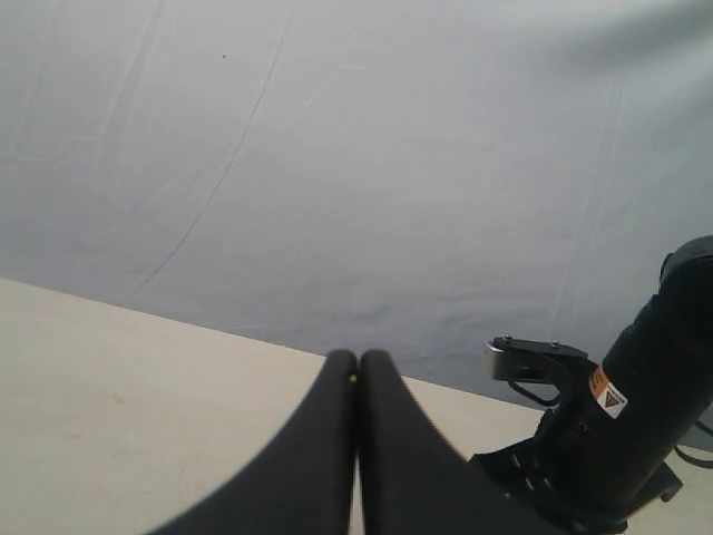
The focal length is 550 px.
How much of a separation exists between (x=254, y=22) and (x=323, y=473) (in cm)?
73.5

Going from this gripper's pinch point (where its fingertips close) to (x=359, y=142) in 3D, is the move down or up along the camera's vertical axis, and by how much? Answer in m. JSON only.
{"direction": "up", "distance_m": 0.176}

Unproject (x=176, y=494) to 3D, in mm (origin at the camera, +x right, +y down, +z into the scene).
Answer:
(-139, 196, 432)

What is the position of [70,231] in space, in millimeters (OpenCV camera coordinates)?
(-404, -16, 787)

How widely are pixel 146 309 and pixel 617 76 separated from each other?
776mm

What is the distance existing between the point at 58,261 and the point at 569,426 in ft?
2.37

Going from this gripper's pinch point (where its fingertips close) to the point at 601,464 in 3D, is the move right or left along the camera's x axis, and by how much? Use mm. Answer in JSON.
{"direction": "right", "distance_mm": 152}

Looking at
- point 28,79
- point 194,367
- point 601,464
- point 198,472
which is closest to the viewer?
point 601,464

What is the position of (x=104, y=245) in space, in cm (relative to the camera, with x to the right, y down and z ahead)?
(-36.3, 0.4, 80.0)

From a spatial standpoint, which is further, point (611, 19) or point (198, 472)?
point (611, 19)

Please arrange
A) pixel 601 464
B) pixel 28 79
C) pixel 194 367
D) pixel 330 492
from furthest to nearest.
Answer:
pixel 28 79 → pixel 194 367 → pixel 601 464 → pixel 330 492

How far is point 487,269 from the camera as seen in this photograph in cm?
87.5

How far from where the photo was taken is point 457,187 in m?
0.83

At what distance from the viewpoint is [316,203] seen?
810 mm

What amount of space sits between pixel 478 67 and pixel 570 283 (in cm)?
38.2

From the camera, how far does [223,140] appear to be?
2.517 feet

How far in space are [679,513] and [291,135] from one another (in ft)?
2.31

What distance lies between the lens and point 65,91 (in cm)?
72.8

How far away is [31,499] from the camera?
378 millimetres

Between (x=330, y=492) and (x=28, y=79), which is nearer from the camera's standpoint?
(x=330, y=492)

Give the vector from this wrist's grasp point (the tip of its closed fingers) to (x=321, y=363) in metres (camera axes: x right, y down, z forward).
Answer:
(-0.046, 0.132, 0.622)

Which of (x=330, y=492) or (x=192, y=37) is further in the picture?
(x=192, y=37)

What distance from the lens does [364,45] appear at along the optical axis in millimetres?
744

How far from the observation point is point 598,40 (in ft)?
2.54

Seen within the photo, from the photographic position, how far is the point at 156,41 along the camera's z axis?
2.356 feet

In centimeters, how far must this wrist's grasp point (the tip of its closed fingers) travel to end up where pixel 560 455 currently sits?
29.9

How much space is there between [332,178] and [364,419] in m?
0.72
